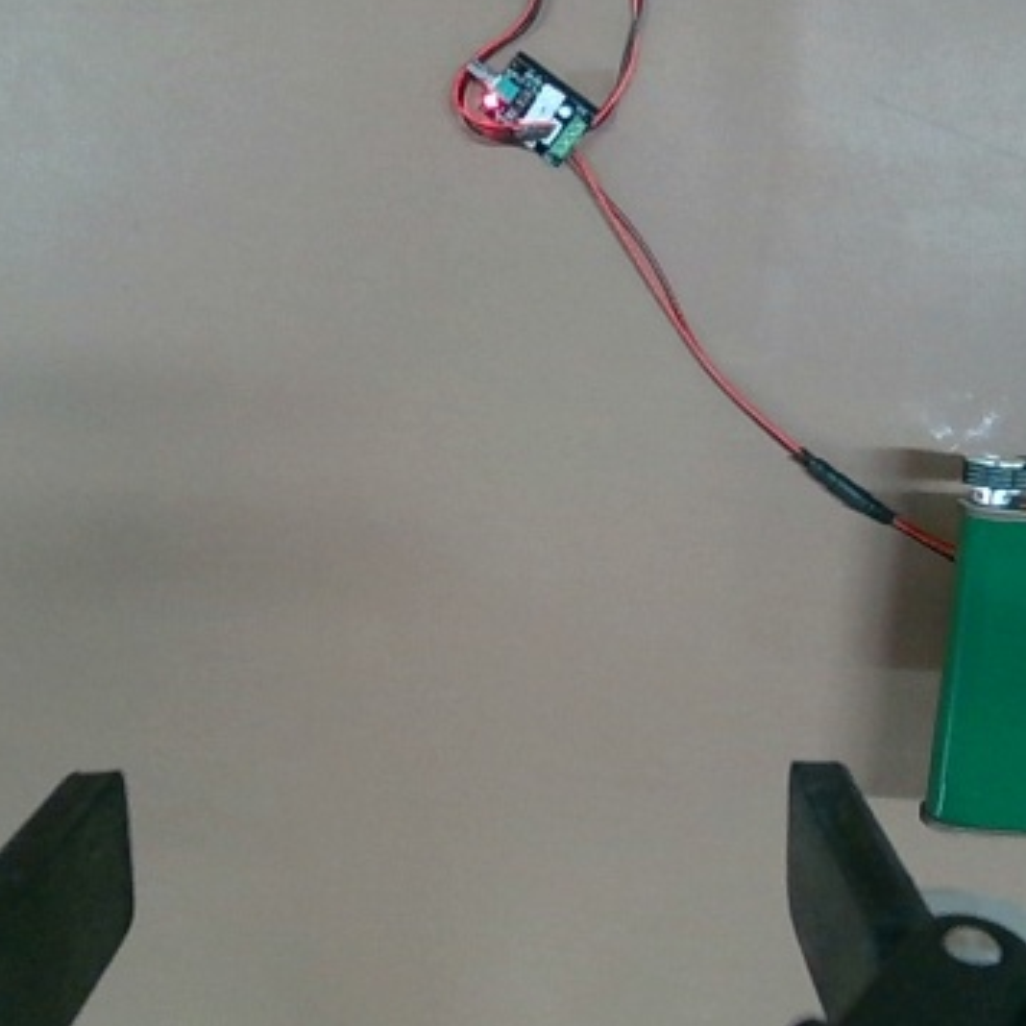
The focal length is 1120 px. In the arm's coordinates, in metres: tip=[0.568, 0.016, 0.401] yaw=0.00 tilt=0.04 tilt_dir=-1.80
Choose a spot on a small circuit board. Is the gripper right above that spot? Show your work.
Small circuit board: at (543, 105)
Spot straight below the gripper: (525, 387)
Offset right in the image ≈ 0.012 m
Offset up in the image ≈ 0.140 m
Image right, in the arm's axes = (cos(yaw), sin(yaw)) = (cos(0.00), sin(0.00)) = (1.000, 0.000)
Image up, in the arm's axes = (-sin(yaw), cos(yaw)) = (0.000, 1.000)
Move = offset right × image right + offset up × image up = 0.012 × (1.000, 0.000) + 0.140 × (0.000, 1.000) = (0.012, 0.140) m
New position = tip + move = (0.568, 0.016) + (0.012, 0.140) = (0.580, 0.156) m
Length of the move = √(0.012² + 0.140²) = 0.141 m
Lined up (within 0.02 m)? 0.141 ≥ 0.02, so no
